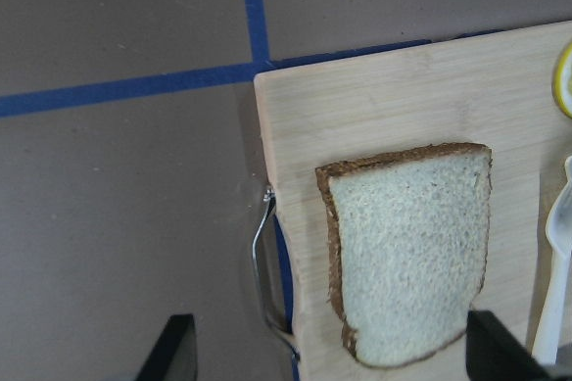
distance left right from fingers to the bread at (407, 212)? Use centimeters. Right by 5.5 centimeters.
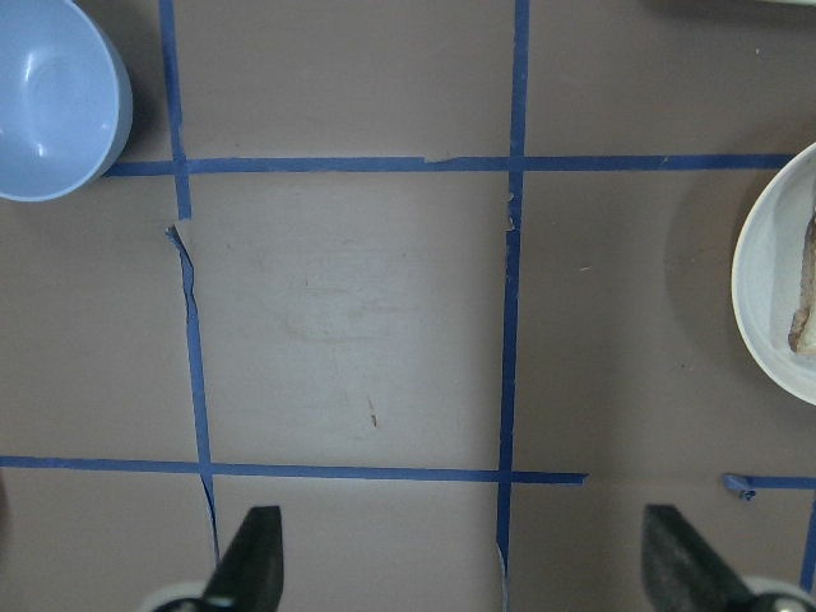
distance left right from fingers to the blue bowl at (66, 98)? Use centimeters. Left by 25.6 centimeters.
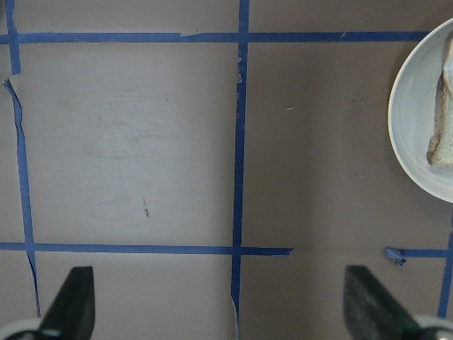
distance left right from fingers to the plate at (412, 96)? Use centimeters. Right by 22.0 centimeters.
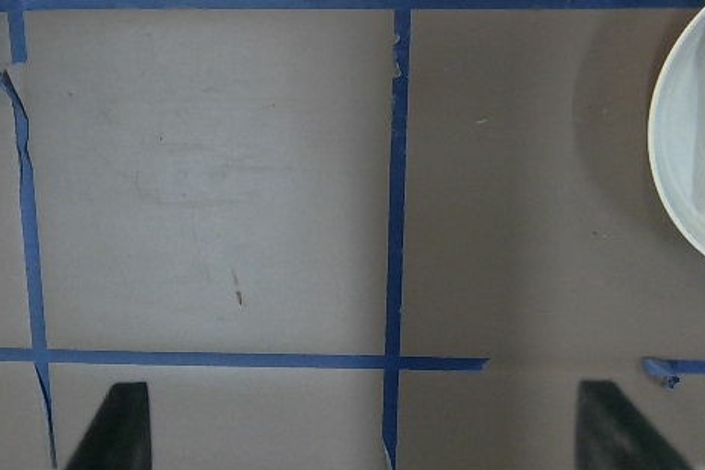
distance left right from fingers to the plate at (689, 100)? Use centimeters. Right by 21.8 centimeters.
